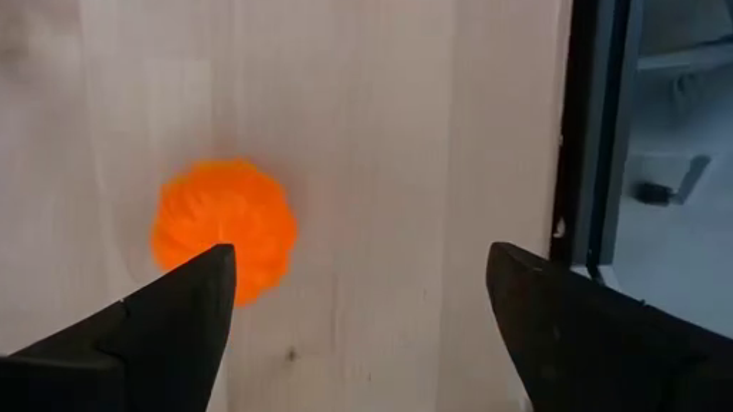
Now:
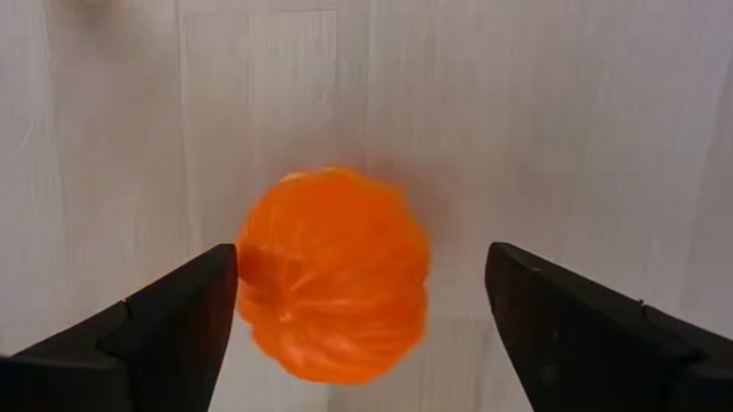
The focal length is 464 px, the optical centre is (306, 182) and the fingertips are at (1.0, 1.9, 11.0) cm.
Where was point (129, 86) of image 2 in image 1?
[41, 116]
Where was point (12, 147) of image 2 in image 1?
out of view
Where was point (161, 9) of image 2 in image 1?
[70, 55]
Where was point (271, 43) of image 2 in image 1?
[162, 83]
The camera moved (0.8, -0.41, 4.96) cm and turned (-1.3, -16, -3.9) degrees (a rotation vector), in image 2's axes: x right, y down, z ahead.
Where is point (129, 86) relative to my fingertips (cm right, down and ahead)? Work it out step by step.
Match in image 1: (41, 116)
Lens distortion: small
With the camera's turn undone = (41, 116) rotated by (1.3, 16, 3.9) degrees = (197, 101)
Shift in x = 197 - 129 = 68 px
Pixels from centre = 197 - 306 = -109 px
Depth = (focal length · move right - pixels from centre · move ahead) / shift = (464 · 0.8 - (-109) · 4.96) / 68 = (371.2 - (-540.64)) / 68 = 911.84 / 68 = 13.4 cm
Right of the camera = (x - centre x) · depth / focal length = (129 - 306) · 13.4 / 464 = -5.1 cm
Down from the camera = (y - centre y) · depth / focal length = (86 - 182) · 13.4 / 464 = -2.8 cm
From the fingertips = (right, down, depth) - fingertips = (-5.1, -2.8, 13.4) - (1.0, 1.9, 11.0) = (-6.1, -4.7, 2.4) cm
Would the fingertips close on that exact spot? no
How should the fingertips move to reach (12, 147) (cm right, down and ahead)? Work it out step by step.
Match in image 1: out of view, so can't triangulate
Depth ≈ 15.0 cm
Right of the camera = (x - centre x) · depth / focal length = (12 - 306) · 15.0 / 464 = -9.5 cm
Down from the camera = (y - centre y) · depth / focal length = (147 - 182) · 15.0 / 464 = -1.1 cm
From the fingertips = (right, down, depth) - fingertips = (-9.5, -1.1, 15.0) - (1.0, 1.9, 11.0) = (-10.5, -3.0, 4.0) cm
Would the fingertips close on that exact spot? no
